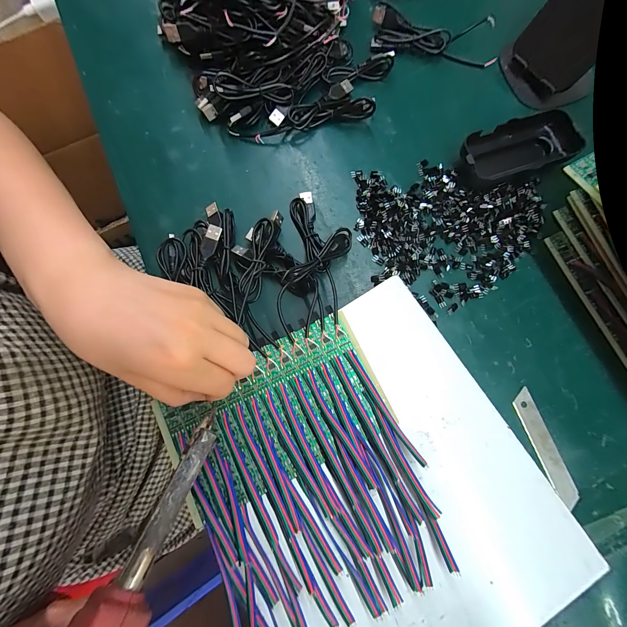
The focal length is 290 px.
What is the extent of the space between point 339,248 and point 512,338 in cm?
17.9

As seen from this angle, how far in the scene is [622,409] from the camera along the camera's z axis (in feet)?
0.840

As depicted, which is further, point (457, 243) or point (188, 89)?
point (188, 89)

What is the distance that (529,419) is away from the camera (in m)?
0.257

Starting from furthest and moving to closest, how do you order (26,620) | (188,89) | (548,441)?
(188,89)
(548,441)
(26,620)

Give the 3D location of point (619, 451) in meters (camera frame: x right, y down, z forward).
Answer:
(0.260, 0.117, 0.249)

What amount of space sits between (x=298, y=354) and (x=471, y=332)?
16.4cm

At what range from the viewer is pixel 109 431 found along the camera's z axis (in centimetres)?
26.7

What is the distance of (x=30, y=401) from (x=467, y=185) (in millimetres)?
378

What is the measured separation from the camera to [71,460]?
18.3cm

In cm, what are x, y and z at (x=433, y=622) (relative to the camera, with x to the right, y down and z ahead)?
(8.2, 21.0, 19.9)

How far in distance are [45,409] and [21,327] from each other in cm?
5.2

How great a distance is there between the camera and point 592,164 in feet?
0.751

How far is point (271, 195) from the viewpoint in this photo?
29.6 centimetres

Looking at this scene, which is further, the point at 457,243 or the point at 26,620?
the point at 457,243

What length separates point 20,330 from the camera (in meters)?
0.173

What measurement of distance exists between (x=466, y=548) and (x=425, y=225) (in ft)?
0.868

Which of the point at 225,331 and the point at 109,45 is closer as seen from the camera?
the point at 225,331

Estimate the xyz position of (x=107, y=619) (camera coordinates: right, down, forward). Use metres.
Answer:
(-0.095, 0.141, 0.135)

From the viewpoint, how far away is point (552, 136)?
0.964 feet

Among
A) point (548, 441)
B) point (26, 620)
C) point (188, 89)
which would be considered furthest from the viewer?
point (188, 89)

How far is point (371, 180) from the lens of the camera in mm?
294

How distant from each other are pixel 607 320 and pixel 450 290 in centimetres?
14.5
